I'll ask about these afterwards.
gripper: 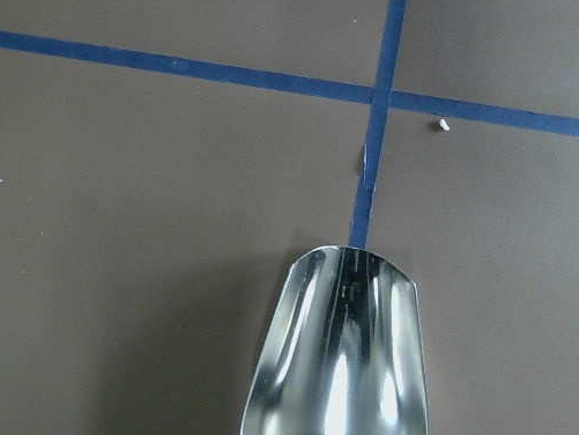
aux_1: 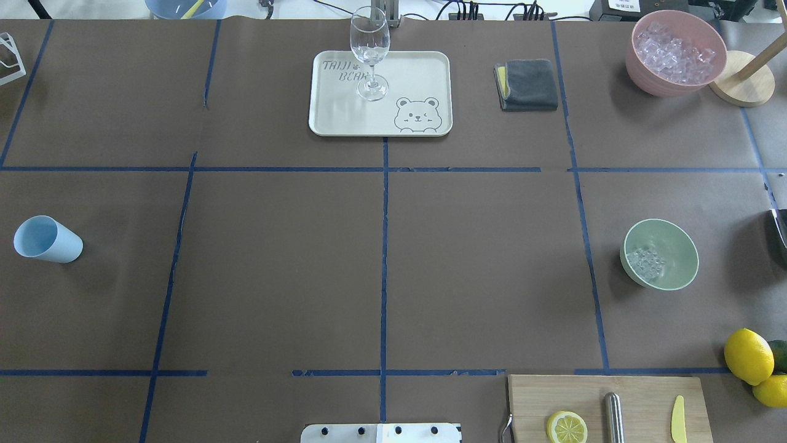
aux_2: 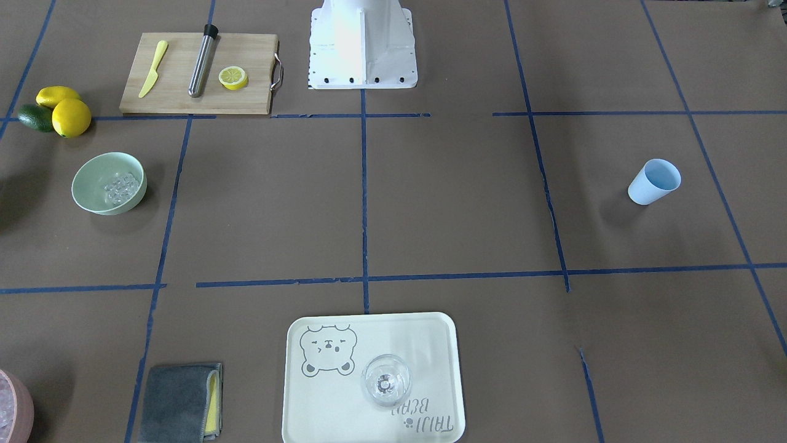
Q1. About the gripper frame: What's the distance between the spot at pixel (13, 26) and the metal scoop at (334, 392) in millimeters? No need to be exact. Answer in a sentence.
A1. The direct distance between the spot at pixel (13, 26) and the metal scoop at (334, 392) works out to 281 mm.

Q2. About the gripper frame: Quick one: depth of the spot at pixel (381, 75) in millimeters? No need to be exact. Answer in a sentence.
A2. In camera coordinates, the spot at pixel (381, 75) has a depth of 310 mm.

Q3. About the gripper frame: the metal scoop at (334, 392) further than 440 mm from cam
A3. no

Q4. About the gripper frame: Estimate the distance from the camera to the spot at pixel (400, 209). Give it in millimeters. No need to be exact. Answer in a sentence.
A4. Relative to the camera, the spot at pixel (400, 209) sits at a depth of 312 mm.

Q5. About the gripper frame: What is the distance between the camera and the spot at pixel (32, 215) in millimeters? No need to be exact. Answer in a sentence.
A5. The photo places the spot at pixel (32, 215) at a depth of 317 mm.

